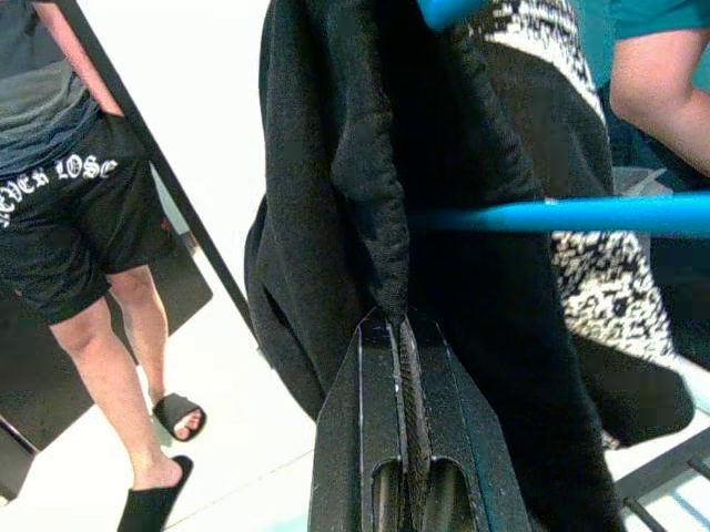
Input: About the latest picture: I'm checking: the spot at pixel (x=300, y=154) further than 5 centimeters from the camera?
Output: yes
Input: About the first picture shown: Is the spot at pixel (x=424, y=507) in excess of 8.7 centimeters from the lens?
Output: no
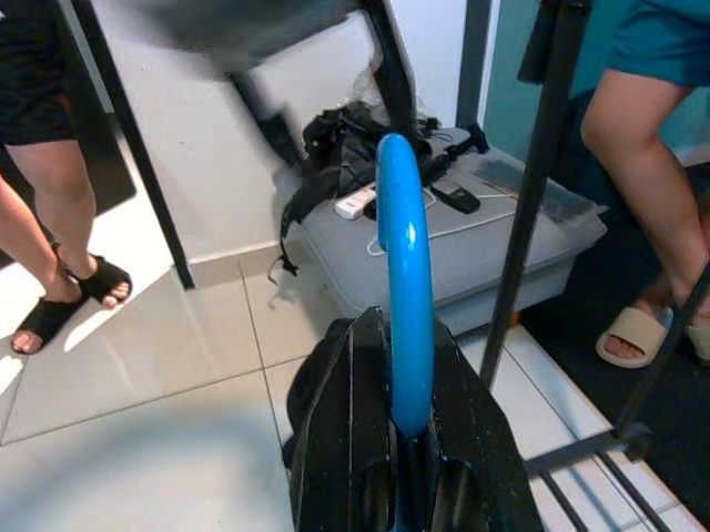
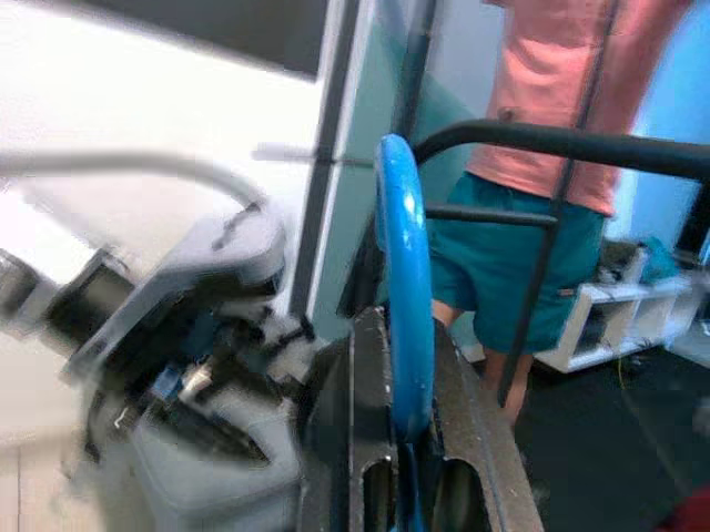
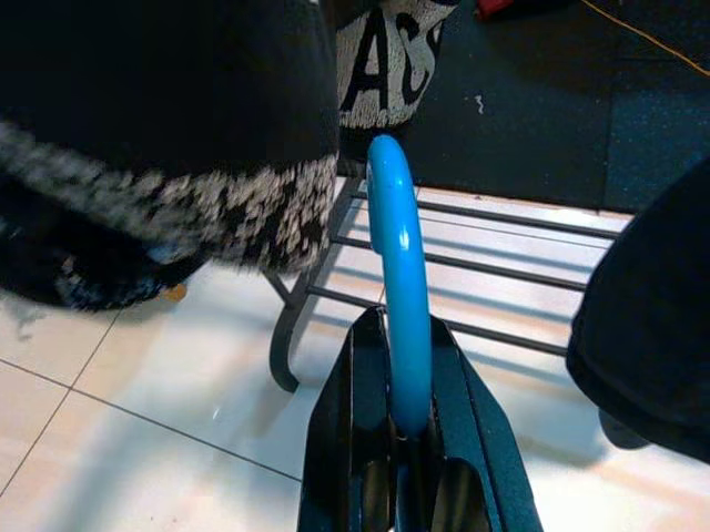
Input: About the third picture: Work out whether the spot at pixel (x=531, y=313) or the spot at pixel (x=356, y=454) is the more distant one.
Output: the spot at pixel (x=531, y=313)
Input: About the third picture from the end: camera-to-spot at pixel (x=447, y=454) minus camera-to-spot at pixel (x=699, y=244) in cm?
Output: about -79.5 centimeters
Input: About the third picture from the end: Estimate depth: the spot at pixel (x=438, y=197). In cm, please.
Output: about 89.5 centimeters
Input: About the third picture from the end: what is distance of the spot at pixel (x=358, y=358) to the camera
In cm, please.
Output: about 7.9 centimeters
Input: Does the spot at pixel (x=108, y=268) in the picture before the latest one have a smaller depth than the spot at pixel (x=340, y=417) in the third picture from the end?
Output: no
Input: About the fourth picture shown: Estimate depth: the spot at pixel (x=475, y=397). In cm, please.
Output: about 7.7 centimeters
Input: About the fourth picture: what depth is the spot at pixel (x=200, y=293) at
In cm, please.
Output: about 89.7 centimeters
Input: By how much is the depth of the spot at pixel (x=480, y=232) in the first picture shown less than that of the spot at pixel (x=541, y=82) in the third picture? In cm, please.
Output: 76.1 centimeters
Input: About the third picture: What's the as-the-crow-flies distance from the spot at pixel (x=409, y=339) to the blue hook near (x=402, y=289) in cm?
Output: about 0.7 centimeters
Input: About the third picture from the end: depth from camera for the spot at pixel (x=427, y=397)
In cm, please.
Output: about 6.6 centimeters
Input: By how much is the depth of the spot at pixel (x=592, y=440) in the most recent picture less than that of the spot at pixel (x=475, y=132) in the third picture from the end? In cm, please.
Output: 39.3 centimeters
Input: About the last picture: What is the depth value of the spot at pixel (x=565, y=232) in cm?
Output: about 76.9 centimeters
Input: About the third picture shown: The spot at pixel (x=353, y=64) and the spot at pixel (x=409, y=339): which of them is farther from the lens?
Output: the spot at pixel (x=353, y=64)
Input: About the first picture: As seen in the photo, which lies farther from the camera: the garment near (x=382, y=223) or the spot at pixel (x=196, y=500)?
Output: the spot at pixel (x=196, y=500)
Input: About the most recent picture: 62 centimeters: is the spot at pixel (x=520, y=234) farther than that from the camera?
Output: yes
